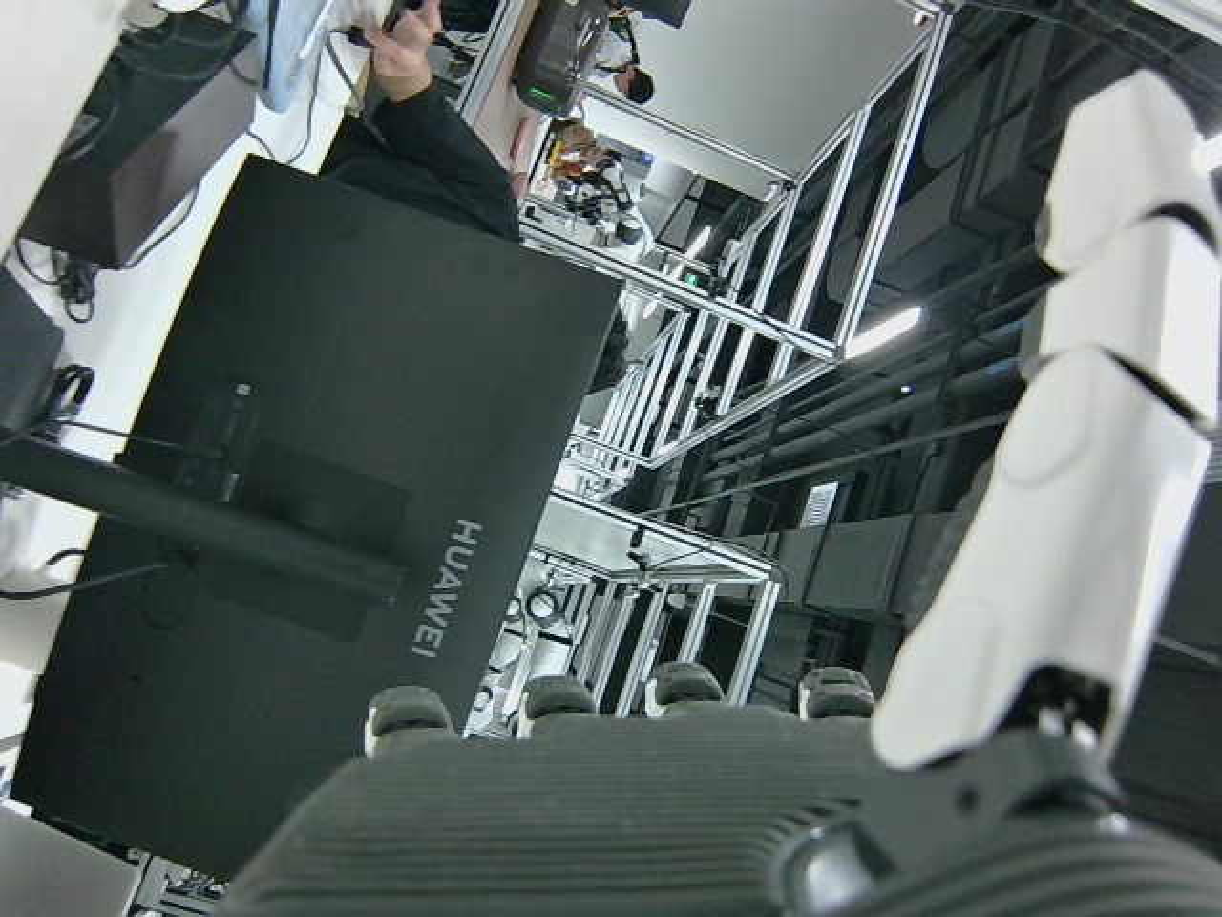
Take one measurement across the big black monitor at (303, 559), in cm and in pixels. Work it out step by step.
Real size ≈ 53.2 cm
Edges: (191, 865), (431, 216)
Apparent size = √((431 - 191)² + (865 - 216)²) = 692 px
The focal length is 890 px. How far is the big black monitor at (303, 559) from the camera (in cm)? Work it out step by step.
Distance from the camera = focal length × real size / apparent size = 890 × 53.2 / 692 = 68.4 cm
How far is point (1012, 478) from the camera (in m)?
0.092
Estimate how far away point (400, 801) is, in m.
0.101
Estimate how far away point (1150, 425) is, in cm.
8.5
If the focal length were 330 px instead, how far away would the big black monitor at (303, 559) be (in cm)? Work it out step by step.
Distance from the camera = focal length × real size / apparent size = 330 × 53.2 / 692 = 25.4 cm
